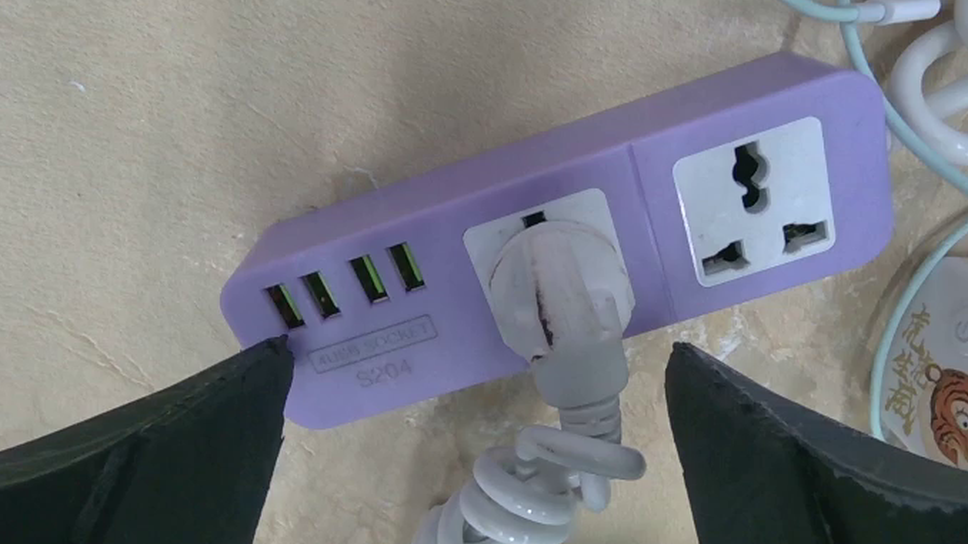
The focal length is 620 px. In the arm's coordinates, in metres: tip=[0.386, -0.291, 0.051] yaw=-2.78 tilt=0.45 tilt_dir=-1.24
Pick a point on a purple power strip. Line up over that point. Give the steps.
Purple power strip: at (403, 349)
Spot straight below the gripper: (479, 344)
Gap right in the picture: about -0.019 m
Gap up in the picture: about -0.001 m
Picture right, in the arm's axes = (cos(yaw), sin(yaw)) = (cos(-2.78), sin(-2.78)) = (-0.935, -0.354)
Picture up, in the arm's axes = (-sin(yaw), cos(yaw)) = (0.354, -0.935)
Move = gap right * picture right + gap up * picture up = -0.019 * (-0.935, -0.354) + (-0.001) * (0.354, -0.935) = (0.017, 0.008) m
Goal = tip + move = (0.386, -0.291) + (0.017, 0.008) = (0.403, -0.283) m
Distance to move = sqrt(0.017^2 + 0.008^2) = 0.019 m
Lined up to begin with (within 0.02 m)? 0.019 < 0.02, so yes
